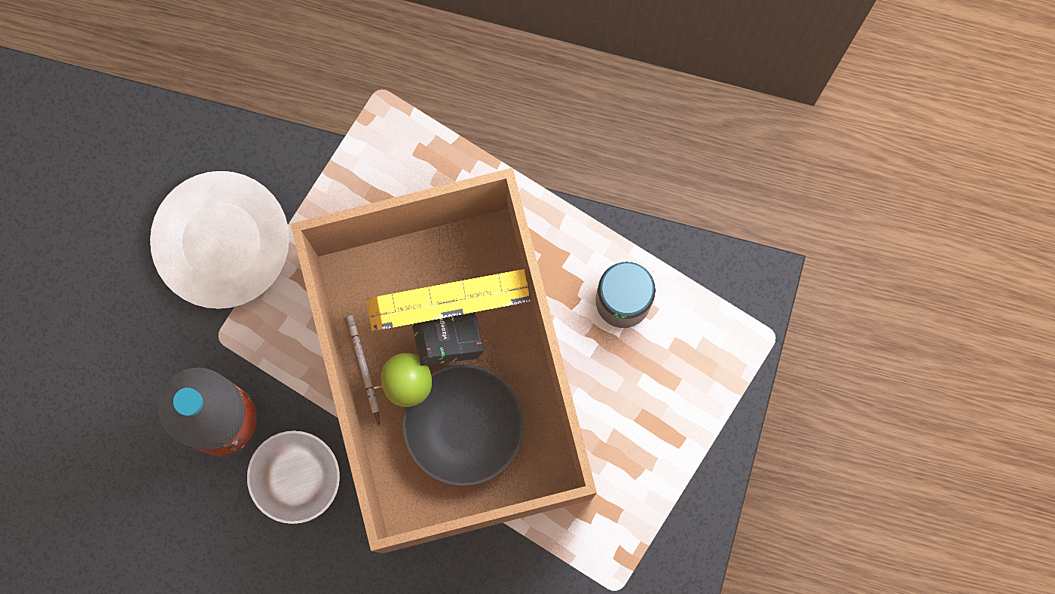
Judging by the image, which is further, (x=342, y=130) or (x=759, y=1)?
(x=342, y=130)

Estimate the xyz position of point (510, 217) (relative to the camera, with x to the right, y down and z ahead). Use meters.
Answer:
(-0.021, -0.097, 2.886)

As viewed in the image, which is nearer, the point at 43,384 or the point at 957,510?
the point at 43,384

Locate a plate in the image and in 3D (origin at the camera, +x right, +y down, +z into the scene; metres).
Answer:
(219, 240), at (-0.377, -0.070, 2.885)

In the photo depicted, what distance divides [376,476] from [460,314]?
0.905 ft

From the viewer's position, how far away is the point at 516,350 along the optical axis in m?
2.869

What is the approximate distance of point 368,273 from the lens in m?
2.881

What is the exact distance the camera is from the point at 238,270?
9.450 feet

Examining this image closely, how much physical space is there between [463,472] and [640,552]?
0.234m

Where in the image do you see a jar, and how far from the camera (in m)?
[625, 294], 2.753 m

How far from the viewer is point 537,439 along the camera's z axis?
285.6cm

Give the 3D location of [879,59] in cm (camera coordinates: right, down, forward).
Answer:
(54.3, -36.6, 363.0)

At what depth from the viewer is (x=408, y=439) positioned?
2821 millimetres

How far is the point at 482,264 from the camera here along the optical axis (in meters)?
2.882

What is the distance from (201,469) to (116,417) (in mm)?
122

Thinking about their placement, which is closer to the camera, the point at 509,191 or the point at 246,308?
the point at 509,191

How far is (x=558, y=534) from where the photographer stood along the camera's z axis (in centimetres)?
284.5

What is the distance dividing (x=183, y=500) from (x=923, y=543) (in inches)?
48.43

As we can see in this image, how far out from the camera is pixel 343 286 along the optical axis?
2.879 metres
